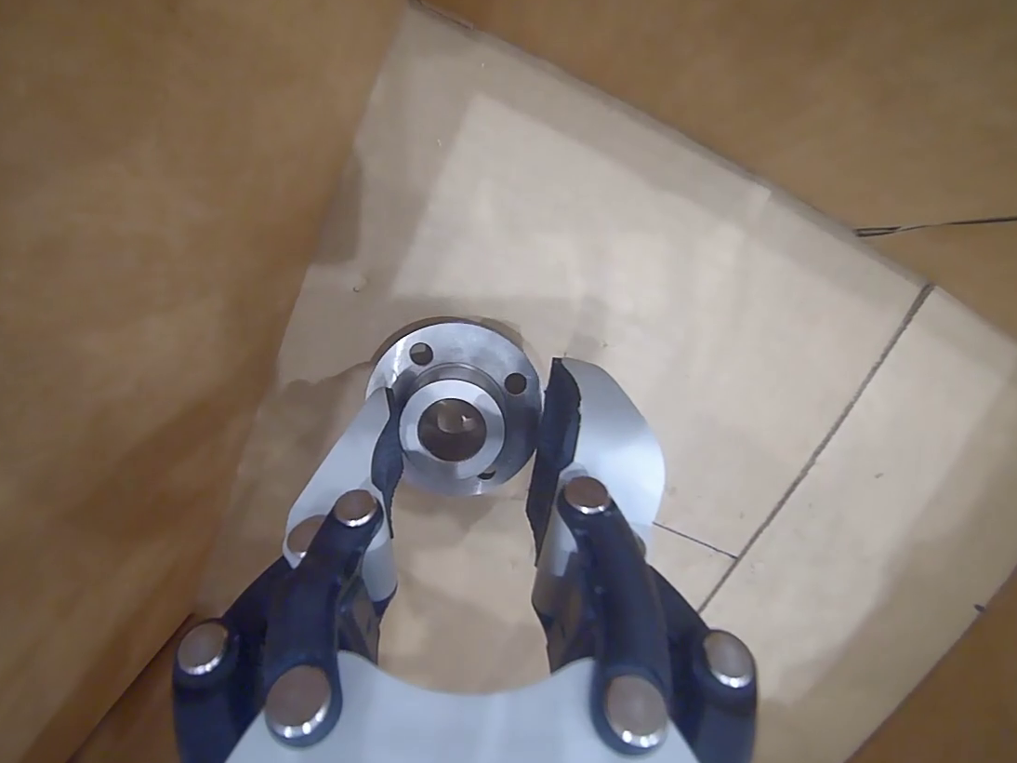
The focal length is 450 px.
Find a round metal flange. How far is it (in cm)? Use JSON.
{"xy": [467, 390], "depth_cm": 11.9}
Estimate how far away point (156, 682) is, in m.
0.141
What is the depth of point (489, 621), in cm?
16.6
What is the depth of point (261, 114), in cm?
7.9
